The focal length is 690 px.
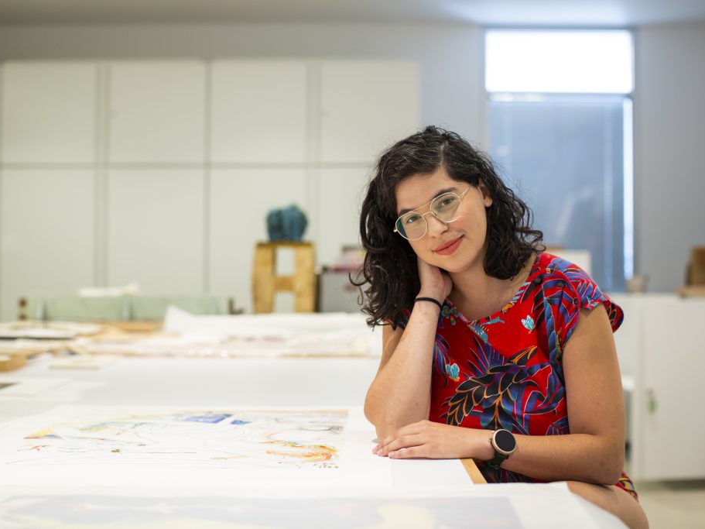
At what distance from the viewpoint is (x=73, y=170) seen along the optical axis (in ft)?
17.0

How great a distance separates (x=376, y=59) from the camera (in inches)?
227

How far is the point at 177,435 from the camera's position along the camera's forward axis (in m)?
1.24

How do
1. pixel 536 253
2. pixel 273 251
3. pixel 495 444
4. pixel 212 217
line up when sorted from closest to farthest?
pixel 495 444 → pixel 536 253 → pixel 273 251 → pixel 212 217

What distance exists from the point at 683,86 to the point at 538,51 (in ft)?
4.15

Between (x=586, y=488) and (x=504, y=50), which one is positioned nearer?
(x=586, y=488)

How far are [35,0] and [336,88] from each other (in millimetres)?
2380

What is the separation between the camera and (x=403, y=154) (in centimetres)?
130

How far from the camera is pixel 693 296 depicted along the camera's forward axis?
13.0ft

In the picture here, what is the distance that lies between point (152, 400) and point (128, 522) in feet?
2.64

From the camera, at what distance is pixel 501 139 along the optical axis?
19.5 ft

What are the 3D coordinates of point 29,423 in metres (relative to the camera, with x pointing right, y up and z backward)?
(-0.63, -0.31, -1.33)

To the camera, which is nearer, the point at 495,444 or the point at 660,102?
the point at 495,444

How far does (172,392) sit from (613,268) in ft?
16.5

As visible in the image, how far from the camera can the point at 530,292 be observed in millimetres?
1286

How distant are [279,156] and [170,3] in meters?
1.46

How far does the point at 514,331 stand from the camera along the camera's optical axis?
1.28 m

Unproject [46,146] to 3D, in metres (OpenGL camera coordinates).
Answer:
(-2.31, 0.89, -5.17)

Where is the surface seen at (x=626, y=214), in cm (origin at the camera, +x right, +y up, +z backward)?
(234, 42, -595)

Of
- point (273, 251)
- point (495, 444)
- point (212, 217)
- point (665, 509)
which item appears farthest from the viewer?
point (212, 217)

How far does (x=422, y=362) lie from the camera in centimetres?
127

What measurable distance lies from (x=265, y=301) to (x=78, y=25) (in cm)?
340

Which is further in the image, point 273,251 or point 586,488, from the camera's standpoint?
point 273,251
